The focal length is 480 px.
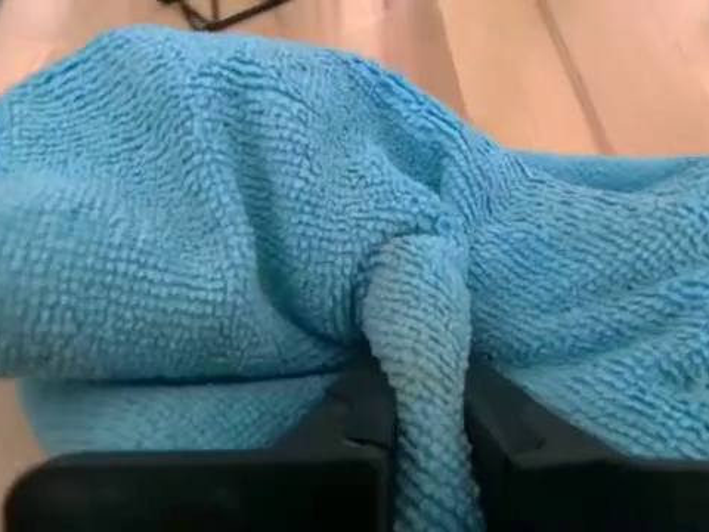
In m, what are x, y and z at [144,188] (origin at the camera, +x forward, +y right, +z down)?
(0.095, -0.041, -0.015)

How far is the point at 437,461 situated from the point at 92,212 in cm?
7.3

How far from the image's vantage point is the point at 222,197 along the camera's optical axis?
9.5 cm

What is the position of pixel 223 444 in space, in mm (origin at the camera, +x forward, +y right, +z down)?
(85, -23, 32)

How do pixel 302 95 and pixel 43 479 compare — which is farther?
pixel 302 95

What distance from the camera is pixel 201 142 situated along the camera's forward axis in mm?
96

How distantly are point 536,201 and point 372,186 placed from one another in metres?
0.036

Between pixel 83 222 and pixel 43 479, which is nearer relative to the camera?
pixel 43 479

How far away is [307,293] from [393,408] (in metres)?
0.032

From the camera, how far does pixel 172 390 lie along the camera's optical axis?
9.2 cm

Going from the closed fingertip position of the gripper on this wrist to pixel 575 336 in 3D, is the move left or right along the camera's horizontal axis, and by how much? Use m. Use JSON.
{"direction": "right", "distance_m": 0.029}

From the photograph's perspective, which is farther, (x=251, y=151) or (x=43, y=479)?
(x=251, y=151)

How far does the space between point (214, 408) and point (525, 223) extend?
7.3 cm

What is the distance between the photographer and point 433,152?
105 millimetres

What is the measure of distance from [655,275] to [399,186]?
5.6cm

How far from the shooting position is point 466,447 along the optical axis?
7.6cm

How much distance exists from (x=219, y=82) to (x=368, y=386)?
6.8 centimetres

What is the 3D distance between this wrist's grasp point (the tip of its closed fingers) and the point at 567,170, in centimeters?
5.5

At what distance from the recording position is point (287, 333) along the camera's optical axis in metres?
0.097

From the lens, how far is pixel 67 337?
3.24 inches

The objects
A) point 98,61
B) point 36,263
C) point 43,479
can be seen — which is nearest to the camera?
point 43,479

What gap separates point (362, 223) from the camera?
0.096 metres

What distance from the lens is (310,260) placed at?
0.311 feet

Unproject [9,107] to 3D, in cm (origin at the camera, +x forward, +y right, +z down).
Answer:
(9.9, -7.0, -3.2)

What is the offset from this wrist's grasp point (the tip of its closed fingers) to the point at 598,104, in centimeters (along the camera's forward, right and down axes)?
(7.1, 7.9, -8.1)

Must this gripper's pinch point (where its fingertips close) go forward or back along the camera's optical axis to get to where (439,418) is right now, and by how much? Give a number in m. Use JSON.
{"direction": "back", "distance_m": 0.032}

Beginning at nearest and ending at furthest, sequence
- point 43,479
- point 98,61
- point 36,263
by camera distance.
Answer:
point 43,479 < point 36,263 < point 98,61
